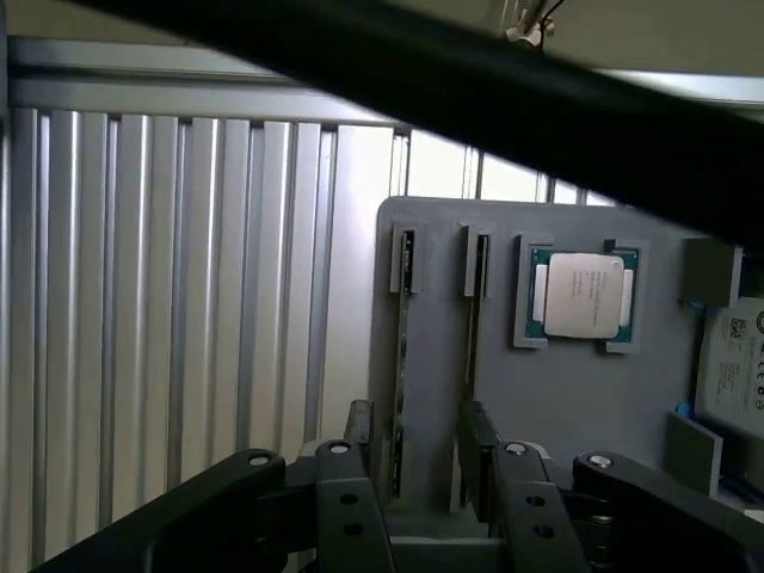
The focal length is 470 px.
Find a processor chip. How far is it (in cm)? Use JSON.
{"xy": [585, 283], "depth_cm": 23.5}
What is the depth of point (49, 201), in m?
0.262
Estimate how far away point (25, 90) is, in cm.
25.8
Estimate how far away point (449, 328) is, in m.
0.254
